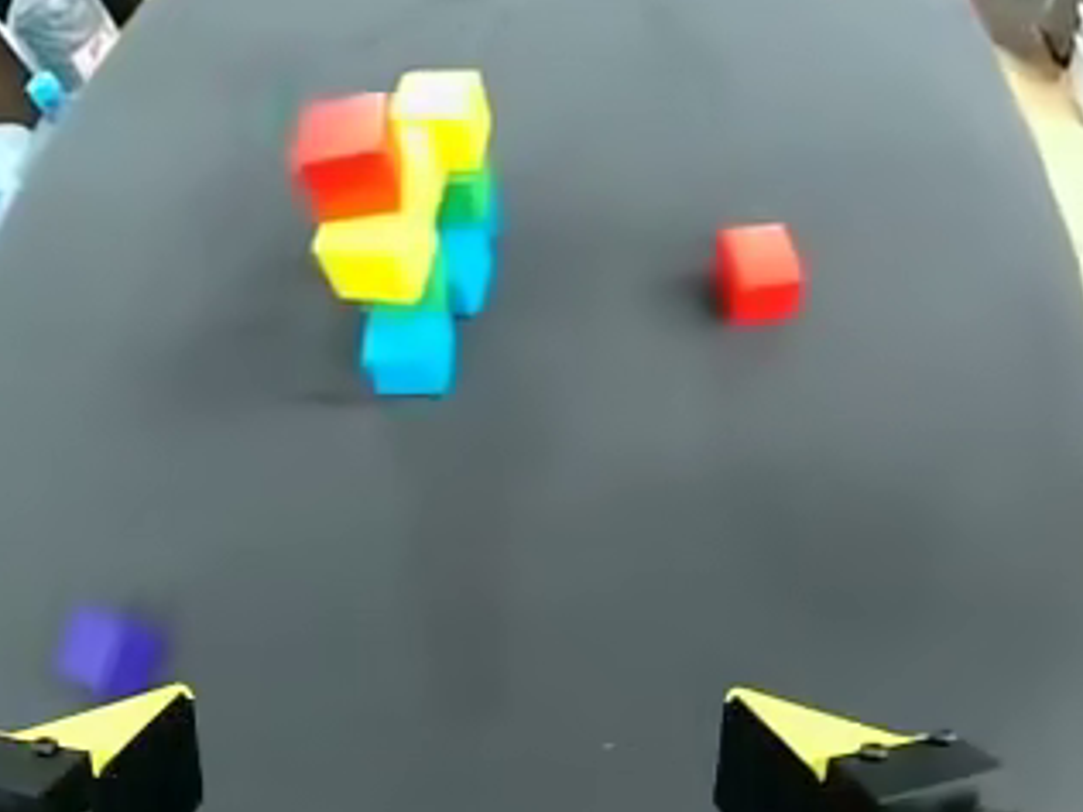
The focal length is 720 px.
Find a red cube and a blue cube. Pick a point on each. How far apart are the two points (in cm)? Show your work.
Red cube: at (759, 268), depth ≈ 26.7 cm
Blue cube: at (409, 344), depth ≈ 28.2 cm
Offset across the image ≈ 14.4 cm
Depth offset = 28.2 − 26.7 = 1.5 cm
Distance = √(offset across the image² + depth offset²) = √(14.4² + 1.5²) = 14.5 cm
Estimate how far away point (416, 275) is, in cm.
24.9
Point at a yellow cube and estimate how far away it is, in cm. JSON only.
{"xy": [440, 111], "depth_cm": 25.1}
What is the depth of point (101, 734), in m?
0.084
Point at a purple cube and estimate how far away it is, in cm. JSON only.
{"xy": [114, 652], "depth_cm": 25.5}
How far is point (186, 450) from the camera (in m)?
0.320
